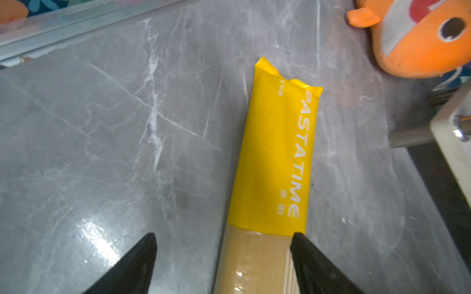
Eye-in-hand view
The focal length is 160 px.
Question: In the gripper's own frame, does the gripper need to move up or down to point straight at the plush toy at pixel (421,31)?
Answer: up

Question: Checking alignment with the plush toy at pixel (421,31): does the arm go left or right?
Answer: right

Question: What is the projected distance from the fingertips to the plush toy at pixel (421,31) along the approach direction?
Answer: 17.7 cm

